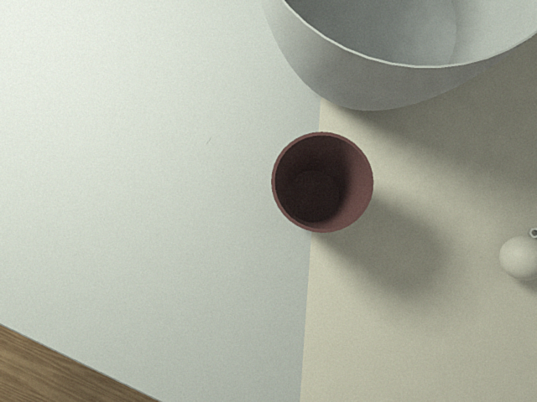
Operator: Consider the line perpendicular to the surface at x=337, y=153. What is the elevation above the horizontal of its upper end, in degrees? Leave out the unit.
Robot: 8
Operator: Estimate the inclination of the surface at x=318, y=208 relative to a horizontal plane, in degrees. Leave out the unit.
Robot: 0
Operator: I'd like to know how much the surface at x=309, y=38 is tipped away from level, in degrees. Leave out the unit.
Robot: 89
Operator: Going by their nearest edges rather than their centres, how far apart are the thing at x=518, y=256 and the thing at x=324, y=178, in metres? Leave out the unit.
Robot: 0.155
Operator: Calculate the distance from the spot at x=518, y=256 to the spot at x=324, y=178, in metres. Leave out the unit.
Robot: 0.196
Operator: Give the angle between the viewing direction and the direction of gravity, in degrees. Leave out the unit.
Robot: 7
